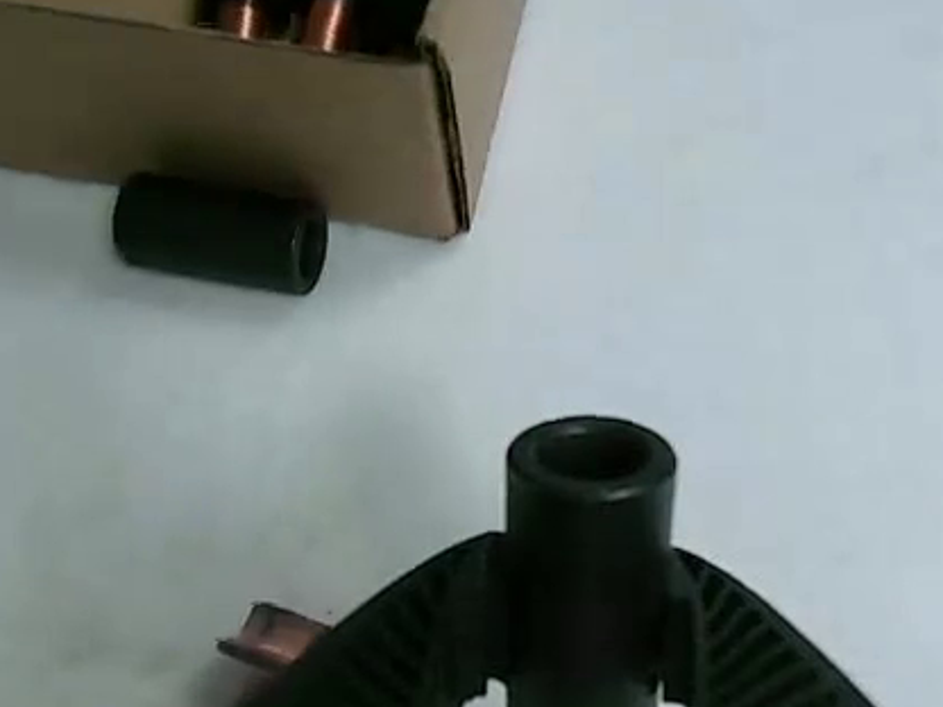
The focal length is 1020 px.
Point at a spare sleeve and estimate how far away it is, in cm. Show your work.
Location: (221, 234)
Edges: (114, 214), (324, 251)
Size in the image = √((324 - 114)² + (251 - 214)²) = 213 px
Actual size ≈ 3.7 cm
Depth = focal length · actual size / size in the image = 1020 · 3.7 / 213 = 17.7 cm
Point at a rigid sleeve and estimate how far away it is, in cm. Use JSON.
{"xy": [588, 492], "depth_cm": 11.5}
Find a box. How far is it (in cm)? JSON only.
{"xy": [164, 96], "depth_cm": 17.2}
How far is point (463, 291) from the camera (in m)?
0.193
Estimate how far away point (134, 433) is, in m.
0.179
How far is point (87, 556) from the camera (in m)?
0.172
